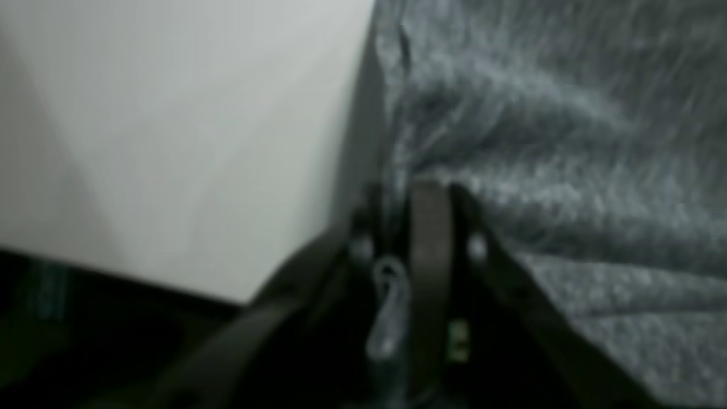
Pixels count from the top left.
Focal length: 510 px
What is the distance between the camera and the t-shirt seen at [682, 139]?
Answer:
0.145 meters.
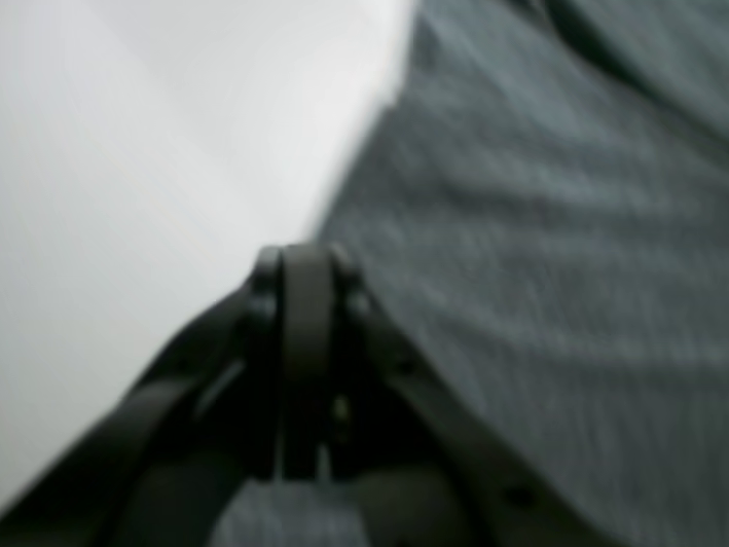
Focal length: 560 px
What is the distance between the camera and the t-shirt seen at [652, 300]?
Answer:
0.273 meters.
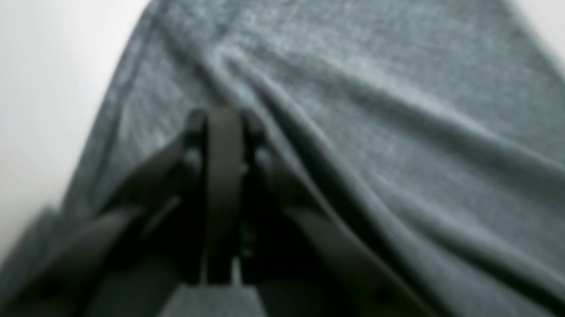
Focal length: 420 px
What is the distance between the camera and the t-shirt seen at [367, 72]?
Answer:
0.227 meters.
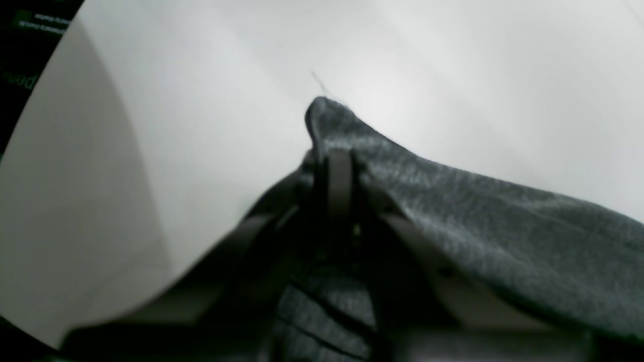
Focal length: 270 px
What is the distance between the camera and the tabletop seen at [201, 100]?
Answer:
0.187 meters.
